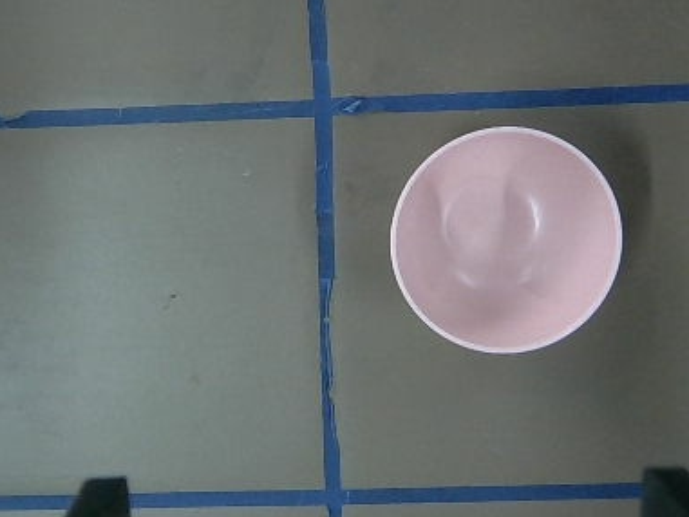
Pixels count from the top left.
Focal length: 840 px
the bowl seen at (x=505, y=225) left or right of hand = right
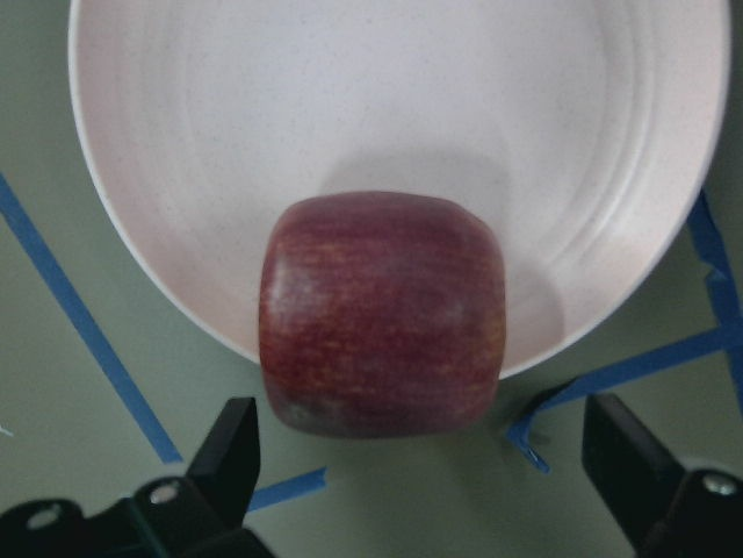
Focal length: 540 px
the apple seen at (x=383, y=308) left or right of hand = left
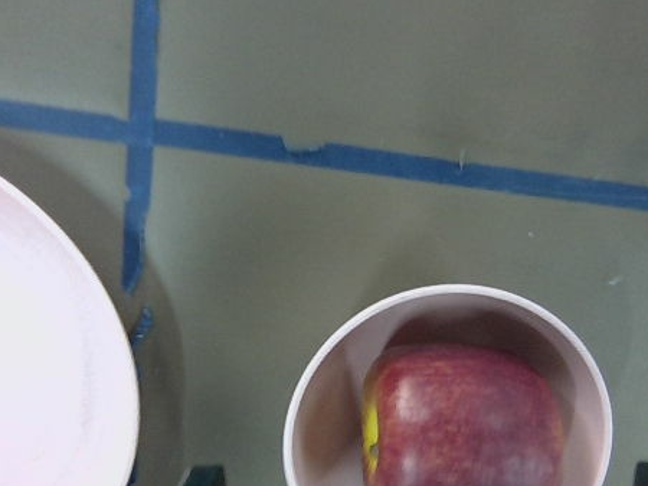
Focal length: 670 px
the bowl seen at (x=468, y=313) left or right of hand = right
